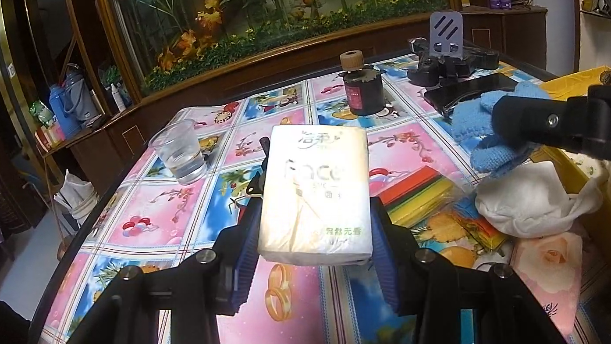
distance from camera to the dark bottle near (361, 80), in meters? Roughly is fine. Maybe 0.38 meters.
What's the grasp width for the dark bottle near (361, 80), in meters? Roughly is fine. Around 0.06 meters across.
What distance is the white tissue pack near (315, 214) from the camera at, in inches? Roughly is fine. The depth is 4 inches.
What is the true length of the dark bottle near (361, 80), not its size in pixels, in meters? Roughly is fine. Roughly 0.10 meters.
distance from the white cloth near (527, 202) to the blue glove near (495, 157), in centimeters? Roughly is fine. Around 6 centimeters, point to point.
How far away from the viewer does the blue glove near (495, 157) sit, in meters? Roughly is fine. It's 0.11 meters away.
